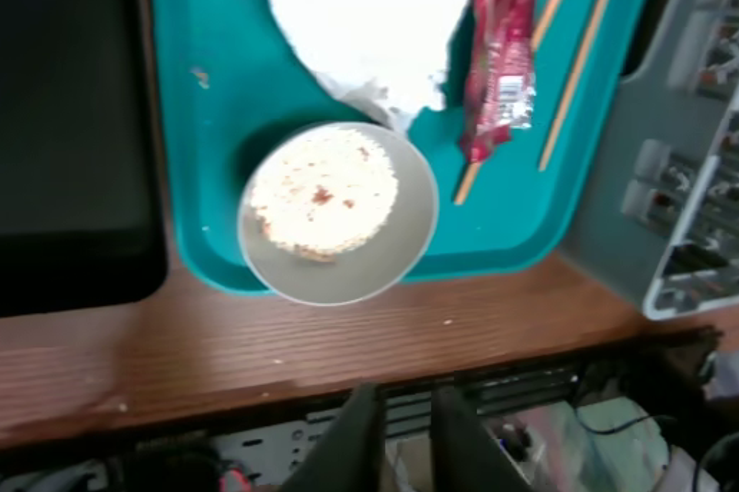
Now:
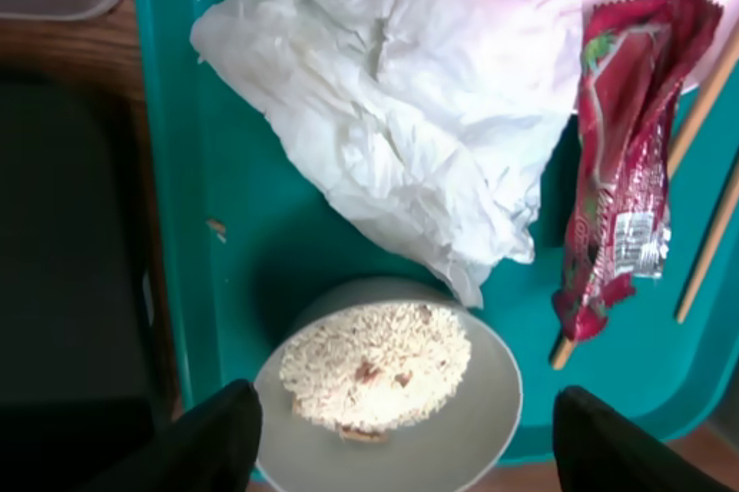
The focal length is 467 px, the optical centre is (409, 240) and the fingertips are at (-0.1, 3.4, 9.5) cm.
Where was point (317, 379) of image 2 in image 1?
[283, 204]
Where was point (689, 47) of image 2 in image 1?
out of view
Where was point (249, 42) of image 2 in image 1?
out of view
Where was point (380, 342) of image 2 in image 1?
[332, 173]
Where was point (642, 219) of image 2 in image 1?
[515, 82]
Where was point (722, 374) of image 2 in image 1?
[568, 208]
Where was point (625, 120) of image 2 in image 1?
out of view
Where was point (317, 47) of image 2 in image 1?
out of view
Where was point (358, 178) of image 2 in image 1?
[321, 33]
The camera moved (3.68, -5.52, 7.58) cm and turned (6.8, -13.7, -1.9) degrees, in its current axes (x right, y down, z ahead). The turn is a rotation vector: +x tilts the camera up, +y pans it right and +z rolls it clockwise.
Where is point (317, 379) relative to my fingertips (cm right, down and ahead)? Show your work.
Same point in image 1: (283, 204)
Lens distortion: small
Without the rotation = (283, 204) rotated by (-6.8, 13.7, 1.9) degrees = (398, 258)
Disparity in y = 258 - 379 = -121 px
Pixels from centre = 258 - 240 = 18 px
Depth = (focal length × move down - pixels from centre × move ahead) / disparity = (467 × (-5.52) - 18 × 7.58) / (-121) = (-2577.84 - 136.44) / (-121) = -2714.28 / (-121) = 22.4 cm
Right of the camera = (x - centre x) × depth / focal length = (317 - 409) × 22.4 / 467 = -4.4 cm
Down from the camera = (y - centre y) × depth / focal length = (379 - 240) × 22.4 / 467 = 6.7 cm
From the fingertips = (right, down, depth) - fingertips = (-4.4, 6.7, 22.4) - (-0.1, 3.4, 9.5) = (-4.3, 3.3, 12.9) cm
Between the fingers? no
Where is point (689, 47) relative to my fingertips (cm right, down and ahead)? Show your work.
Same point in image 1: out of view, so can't triangulate
Depth ≈ 15.1 cm
Right of the camera ≈ 9.2 cm
Down from the camera ≈ -6.3 cm
From the fingertips = (right, down, depth) - fingertips = (9.2, -6.3, 15.1) - (-0.1, 3.4, 9.5) = (9.3, -9.7, 5.6) cm
Between the fingers? no
